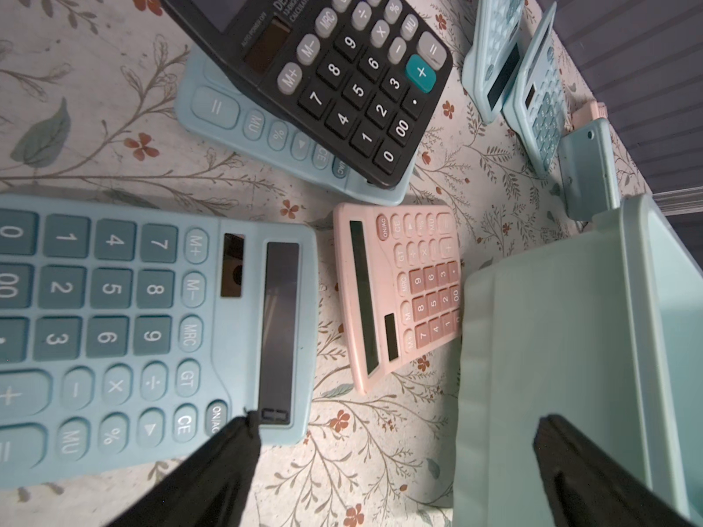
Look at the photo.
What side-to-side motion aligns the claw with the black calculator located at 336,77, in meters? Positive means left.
+0.033
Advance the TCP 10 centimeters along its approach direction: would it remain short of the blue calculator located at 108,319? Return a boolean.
false
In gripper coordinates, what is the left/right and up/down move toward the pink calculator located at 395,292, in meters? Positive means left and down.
-0.002, +0.036
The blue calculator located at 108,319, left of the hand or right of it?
left
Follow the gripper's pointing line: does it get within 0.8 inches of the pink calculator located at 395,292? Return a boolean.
false
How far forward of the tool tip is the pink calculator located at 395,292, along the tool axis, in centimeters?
13.5
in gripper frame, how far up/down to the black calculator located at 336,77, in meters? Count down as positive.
-0.101
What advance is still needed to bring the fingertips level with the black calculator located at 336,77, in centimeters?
13.8
